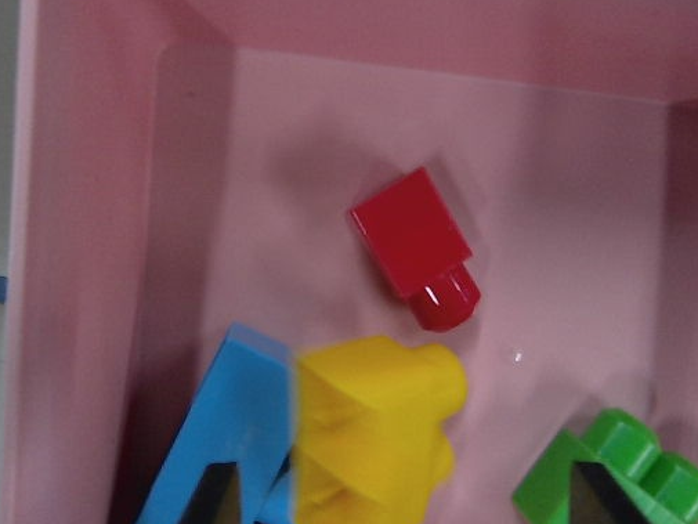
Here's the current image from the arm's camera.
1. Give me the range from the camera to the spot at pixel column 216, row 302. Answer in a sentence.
The spot at pixel column 216, row 302 sits about 0.26 m away.
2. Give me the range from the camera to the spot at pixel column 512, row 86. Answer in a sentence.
The spot at pixel column 512, row 86 sits about 0.26 m away.
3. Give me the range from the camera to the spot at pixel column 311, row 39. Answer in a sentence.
The spot at pixel column 311, row 39 sits about 0.24 m away.
